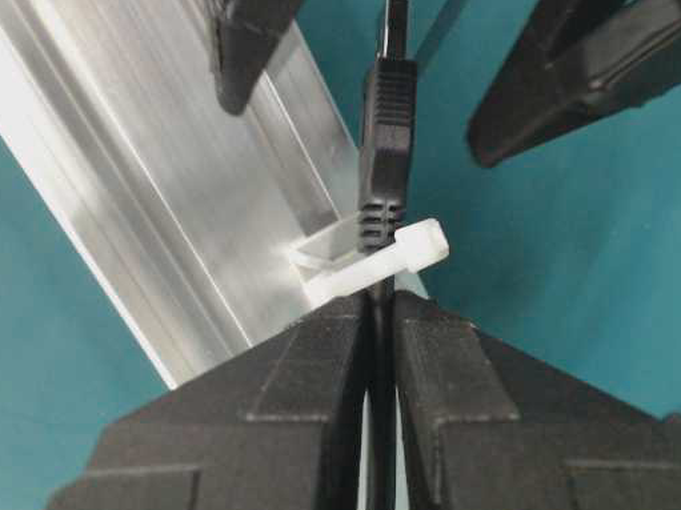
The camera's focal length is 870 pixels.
distance from camera to the plug at pixel (x=387, y=128) (millimeters):
133
distance from camera to the spot at (x=228, y=306) (millimeters):
180
distance from camera to the spot at (x=291, y=332) (millimeters):
125
distance from camera to the spot at (x=625, y=137) (millimeters):
239
distance from camera to the spot at (x=452, y=324) (millimeters):
129
distance from camera to the spot at (x=145, y=47) (millimeters):
163
the spot at (x=183, y=437) camera depth (millimeters):
86
